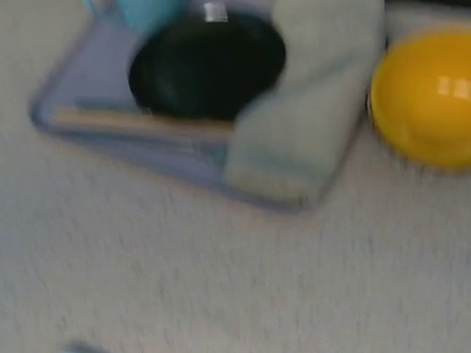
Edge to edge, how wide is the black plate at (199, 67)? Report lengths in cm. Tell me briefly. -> Width-wise, the black plate at (199, 67) comes in at 14 cm.
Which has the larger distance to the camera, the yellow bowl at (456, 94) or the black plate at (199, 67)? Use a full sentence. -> As for the yellow bowl at (456, 94) and the black plate at (199, 67), the farther away is the black plate.
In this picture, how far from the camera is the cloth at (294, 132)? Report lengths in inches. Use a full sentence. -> From the viewpoint of this photo, the cloth at (294, 132) is 17 in away.
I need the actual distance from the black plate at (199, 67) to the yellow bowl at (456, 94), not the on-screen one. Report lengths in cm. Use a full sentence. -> Between the black plate at (199, 67) and the yellow bowl at (456, 94), the distance is 23 cm.
